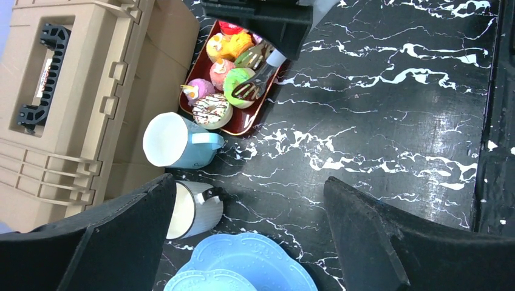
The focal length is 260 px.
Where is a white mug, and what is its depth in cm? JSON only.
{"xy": [199, 203], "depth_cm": 38.3}
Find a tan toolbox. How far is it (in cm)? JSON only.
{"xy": [74, 163], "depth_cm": 33.3}
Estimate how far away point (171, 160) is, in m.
0.385
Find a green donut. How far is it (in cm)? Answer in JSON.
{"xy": [240, 74], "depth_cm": 42.3}
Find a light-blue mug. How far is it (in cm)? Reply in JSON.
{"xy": [181, 145], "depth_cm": 38.2}
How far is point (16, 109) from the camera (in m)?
0.368
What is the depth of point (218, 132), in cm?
48.7
